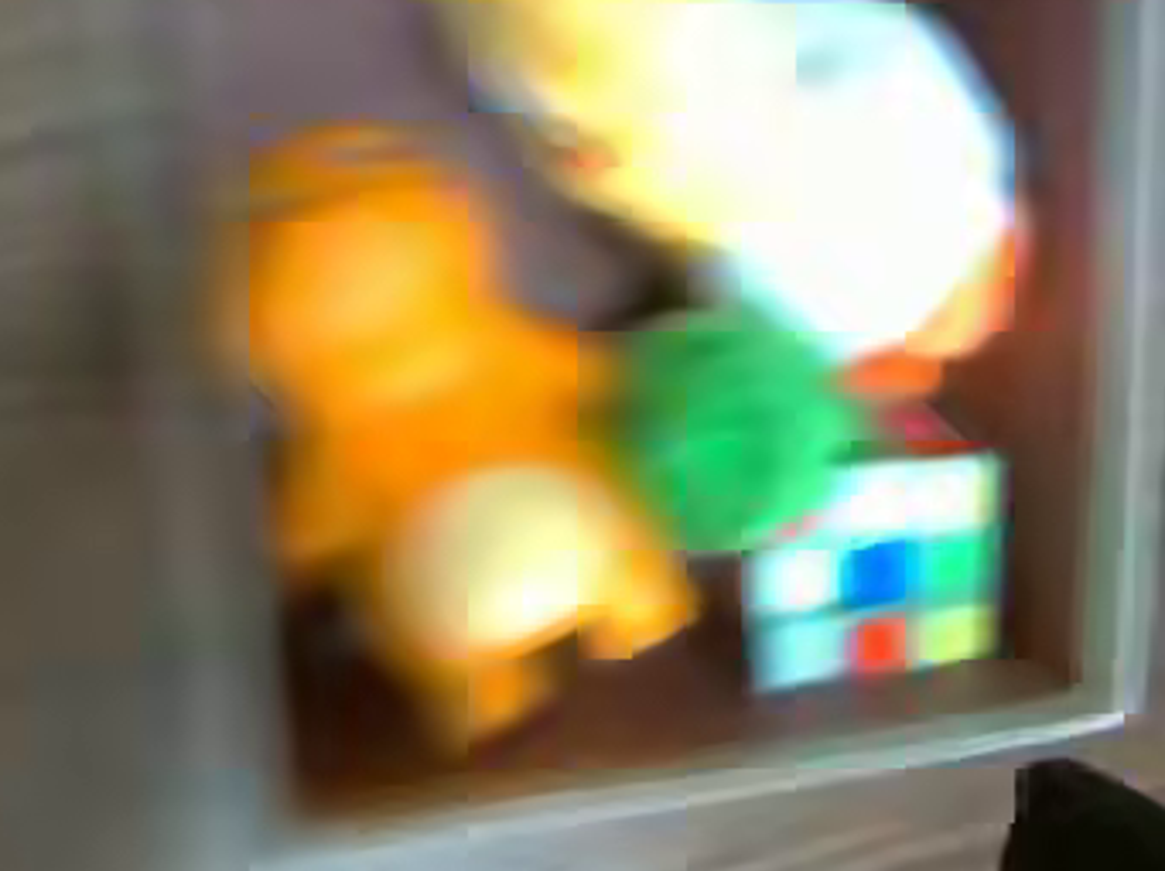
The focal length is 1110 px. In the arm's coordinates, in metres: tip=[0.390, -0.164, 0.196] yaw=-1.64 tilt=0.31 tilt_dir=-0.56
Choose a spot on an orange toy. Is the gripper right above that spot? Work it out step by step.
Orange toy: pixel (456, 507)
Where the gripper would land: (364, 426)
Error right in the picture ≈ 0.019 m
Error up in the picture ≈ -0.017 m
Picture right, in the arm's axes = (cos(yaw), sin(yaw)) = (cos(-1.64), sin(-1.64)) = (-0.069, -0.998)
Picture up, in the arm's axes = (-sin(yaw), cos(yaw)) = (0.998, -0.069)
Move = error right × picture right + error up × picture up = 0.019 × (-0.069, -0.998) + (-0.017) × (0.998, -0.069) = (-0.018, -0.018) m
Target = tip + move = (0.390, -0.164) + (-0.018, -0.018) = (0.372, -0.182) m
Length of the move = √((-0.018)² + (-0.018)²) = 0.025 m
Lined up (within 0.02 m)? 0.025 ≥ 0.02, so no
